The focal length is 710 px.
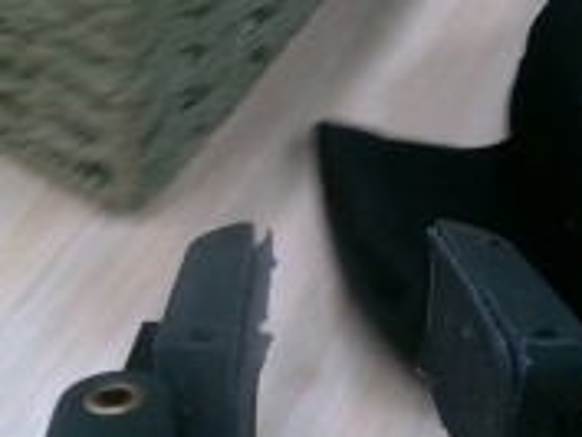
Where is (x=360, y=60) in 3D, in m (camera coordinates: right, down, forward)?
(0.020, -0.045, 0.207)

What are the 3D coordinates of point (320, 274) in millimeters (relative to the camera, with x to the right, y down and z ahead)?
(7, 13, 164)

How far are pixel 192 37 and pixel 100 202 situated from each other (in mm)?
43

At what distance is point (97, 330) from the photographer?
14.7 cm

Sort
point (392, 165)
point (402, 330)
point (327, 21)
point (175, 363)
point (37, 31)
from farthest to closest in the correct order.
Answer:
point (327, 21) → point (392, 165) → point (402, 330) → point (37, 31) → point (175, 363)

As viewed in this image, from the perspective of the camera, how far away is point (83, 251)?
156 mm

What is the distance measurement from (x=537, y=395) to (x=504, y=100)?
0.150 metres

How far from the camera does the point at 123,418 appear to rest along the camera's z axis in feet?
0.214

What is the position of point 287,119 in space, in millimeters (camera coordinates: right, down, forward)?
(-1, -26, 189)

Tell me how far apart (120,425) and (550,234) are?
0.124 meters

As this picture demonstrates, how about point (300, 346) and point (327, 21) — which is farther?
point (327, 21)

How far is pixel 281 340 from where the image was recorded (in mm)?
153

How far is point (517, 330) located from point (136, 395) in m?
0.040

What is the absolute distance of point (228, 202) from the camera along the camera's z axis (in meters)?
0.171

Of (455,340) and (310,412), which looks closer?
(455,340)

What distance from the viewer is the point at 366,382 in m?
0.151

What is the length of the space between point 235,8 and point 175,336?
0.336ft

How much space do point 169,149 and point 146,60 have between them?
0.033 m

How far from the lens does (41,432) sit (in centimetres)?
13.3

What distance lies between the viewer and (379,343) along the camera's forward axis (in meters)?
0.157

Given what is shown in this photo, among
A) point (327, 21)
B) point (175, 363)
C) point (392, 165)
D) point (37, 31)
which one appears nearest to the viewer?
point (175, 363)

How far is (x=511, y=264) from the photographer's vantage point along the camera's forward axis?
0.092 metres
